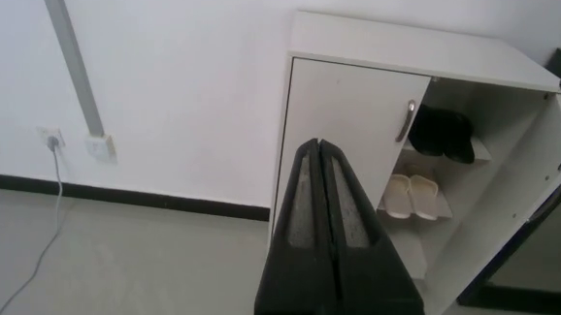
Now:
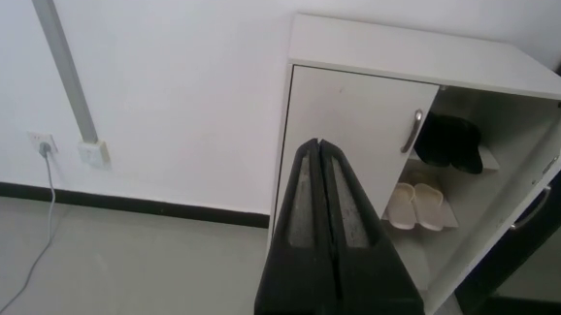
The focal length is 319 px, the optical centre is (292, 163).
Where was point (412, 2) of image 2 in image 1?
[406, 0]
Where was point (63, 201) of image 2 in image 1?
[70, 194]
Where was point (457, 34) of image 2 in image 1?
[450, 30]
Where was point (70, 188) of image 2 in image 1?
[77, 181]
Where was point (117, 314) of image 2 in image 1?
[123, 302]
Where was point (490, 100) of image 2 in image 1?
[482, 94]
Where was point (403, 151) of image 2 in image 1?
[397, 141]
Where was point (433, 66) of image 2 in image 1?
[425, 59]
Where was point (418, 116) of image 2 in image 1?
[411, 107]
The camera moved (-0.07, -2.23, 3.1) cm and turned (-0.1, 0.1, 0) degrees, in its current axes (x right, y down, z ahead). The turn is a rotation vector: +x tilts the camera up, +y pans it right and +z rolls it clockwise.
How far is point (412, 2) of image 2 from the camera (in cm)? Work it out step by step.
Match in image 1: (406, 0)
Lens distortion: small
Corrected for the turn = (406, 0) rotated by (0.1, -0.1, 0) degrees = (405, -1)
Parallax in x = 405 - 412 = -7 px, too small to triangulate
Depth ≈ 67.5 cm
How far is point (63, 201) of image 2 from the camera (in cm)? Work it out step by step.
Match in image 1: (70, 194)
Lens distortion: small
Corrected for the turn = (70, 194) rotated by (0.1, -0.1, 0) degrees = (69, 193)
Parallax in y = 193 - 201 = -8 px, too small to triangulate
Depth ≈ 112.0 cm
